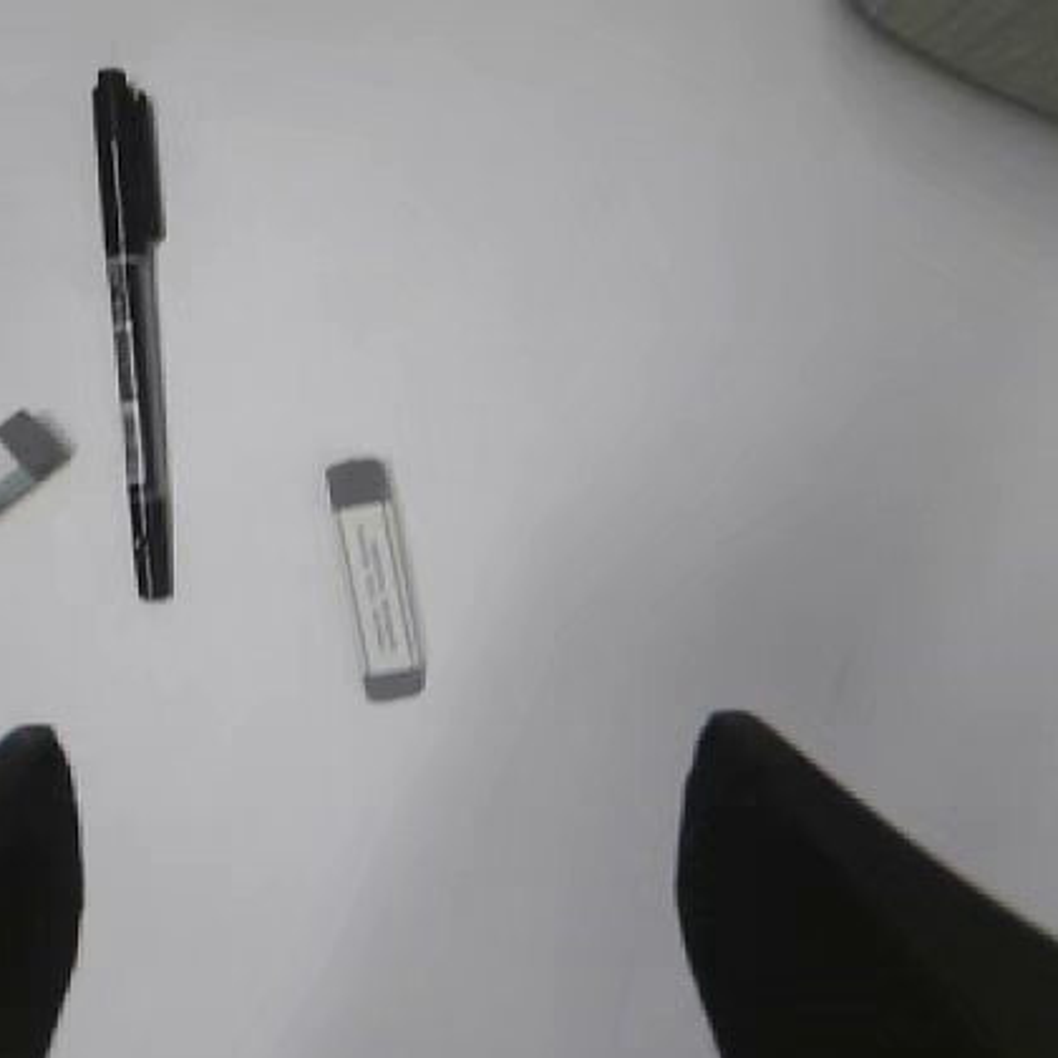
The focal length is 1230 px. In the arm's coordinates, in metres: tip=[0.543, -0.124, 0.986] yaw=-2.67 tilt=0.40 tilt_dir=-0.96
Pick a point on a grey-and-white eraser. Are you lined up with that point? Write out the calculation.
Grey-and-white eraser: pixel (361, 484)
Spot straight below the gripper: (414, 635)
Gap right in the picture ≈ -0.013 m
Gap up in the picture ≈ 0.038 m
Picture right, in the arm's axes = (cos(yaw), sin(yaw)) = (cos(-2.67), sin(-2.67)) = (-0.891, -0.454)
Picture up, in the arm's axes = (-sin(yaw), cos(yaw)) = (0.454, -0.891)
Move = gap right · picture right + gap up · picture up = -0.013 · (-0.891, -0.454) + 0.038 · (0.454, -0.891) = (0.029, -0.028) m
Goal = tip + move = (0.543, -0.124) + (0.029, -0.028) = (0.572, -0.152) m
Distance to move = √(0.029² + (-0.028)²) = 0.040 m
Lined up (within 0.02 m)? 0.040 ≥ 0.02, so no
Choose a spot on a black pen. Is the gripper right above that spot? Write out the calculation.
Black pen: pixel (127, 132)
Spot straight below the gripper: (414, 635)
Gap right in the picture ≈ -0.072 m
Gap up in the picture ≈ 0.125 m
Picture right, in the arm's axes = (cos(yaw), sin(yaw)) = (cos(-2.67), sin(-2.67)) = (-0.891, -0.454)
Picture up, in the arm's axes = (-sin(yaw), cos(yaw)) = (0.454, -0.891)
Move = gap right · picture right + gap up · picture up = -0.072 · (-0.891, -0.454) + 0.125 · (0.454, -0.891) = (0.121, -0.079) m
Goal = tip + move = (0.543, -0.124) + (0.121, -0.079) = (0.664, -0.203) m
Distance to move = √(0.121² + (-0.079)²) = 0.145 m
Lined up (within 0.02 m)? 0.145 ≥ 0.02, so no
